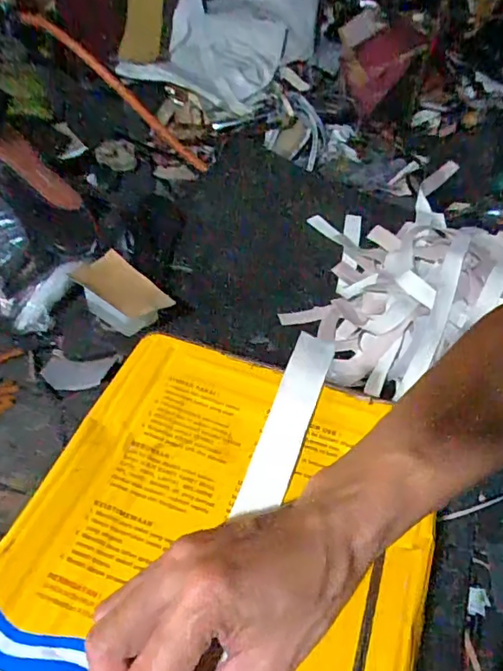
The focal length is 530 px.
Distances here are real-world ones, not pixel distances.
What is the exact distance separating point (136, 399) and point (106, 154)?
0.840 metres

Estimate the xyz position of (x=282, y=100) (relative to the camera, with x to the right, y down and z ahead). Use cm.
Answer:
(6.9, -50.3, 116.0)

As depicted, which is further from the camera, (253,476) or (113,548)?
(253,476)

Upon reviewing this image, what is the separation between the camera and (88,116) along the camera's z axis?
1044 mm

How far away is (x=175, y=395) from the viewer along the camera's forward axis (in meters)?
0.364

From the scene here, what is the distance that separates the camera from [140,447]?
1.109 ft

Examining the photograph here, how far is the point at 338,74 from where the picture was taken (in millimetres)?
1267

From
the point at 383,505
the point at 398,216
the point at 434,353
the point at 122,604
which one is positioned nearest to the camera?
the point at 122,604

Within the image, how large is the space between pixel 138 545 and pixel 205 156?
3.051ft

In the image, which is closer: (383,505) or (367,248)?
(383,505)

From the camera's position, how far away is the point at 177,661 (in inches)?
7.99

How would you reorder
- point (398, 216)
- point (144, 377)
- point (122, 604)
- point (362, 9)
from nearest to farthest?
point (122, 604)
point (144, 377)
point (398, 216)
point (362, 9)

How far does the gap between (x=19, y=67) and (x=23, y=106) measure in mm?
64

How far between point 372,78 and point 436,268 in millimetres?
725

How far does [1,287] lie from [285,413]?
0.618 m

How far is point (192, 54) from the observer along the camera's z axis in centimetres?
122.2

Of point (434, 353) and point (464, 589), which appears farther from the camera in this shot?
point (434, 353)

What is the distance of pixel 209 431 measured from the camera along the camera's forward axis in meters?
0.349

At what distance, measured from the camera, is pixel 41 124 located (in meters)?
1.039

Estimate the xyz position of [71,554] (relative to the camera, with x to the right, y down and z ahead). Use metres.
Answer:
(-0.098, 0.120, 0.286)

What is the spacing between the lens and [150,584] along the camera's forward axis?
0.227 metres

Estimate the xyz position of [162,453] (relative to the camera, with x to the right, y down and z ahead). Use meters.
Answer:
(-0.057, 0.076, 0.337)

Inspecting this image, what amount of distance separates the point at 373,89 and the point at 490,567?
1.159 meters
